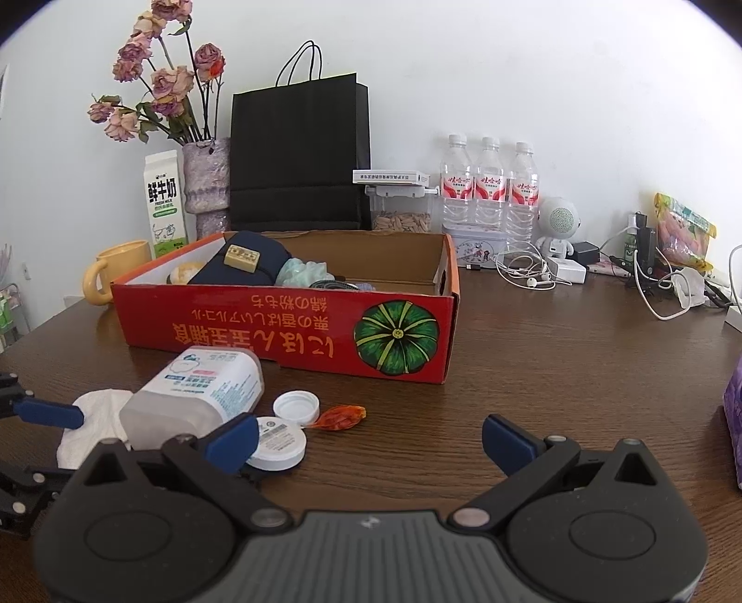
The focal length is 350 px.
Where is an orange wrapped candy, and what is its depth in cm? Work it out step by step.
Location: (341, 416)
Endpoints: (315, 421), (366, 414)
Span in pixels = √((366 - 315)² + (421 - 414)²) = 51 px
True span ≈ 3.3 cm
Distance = focal length · true span / span in pixels = 350 · 3.3 / 51 = 22.6 cm
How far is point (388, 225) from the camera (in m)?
0.55
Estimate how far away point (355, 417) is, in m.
0.21
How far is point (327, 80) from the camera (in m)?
0.46
